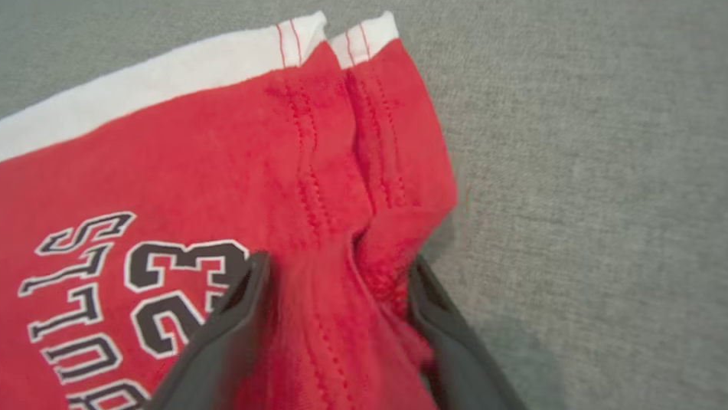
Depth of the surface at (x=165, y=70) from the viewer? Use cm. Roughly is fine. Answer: 16
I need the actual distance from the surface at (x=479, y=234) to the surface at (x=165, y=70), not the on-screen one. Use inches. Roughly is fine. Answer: 6
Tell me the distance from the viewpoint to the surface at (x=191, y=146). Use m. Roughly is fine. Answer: 0.13
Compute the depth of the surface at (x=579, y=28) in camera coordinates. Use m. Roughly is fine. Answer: 0.16
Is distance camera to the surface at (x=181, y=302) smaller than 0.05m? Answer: No
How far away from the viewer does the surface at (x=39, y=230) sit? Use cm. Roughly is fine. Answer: 12
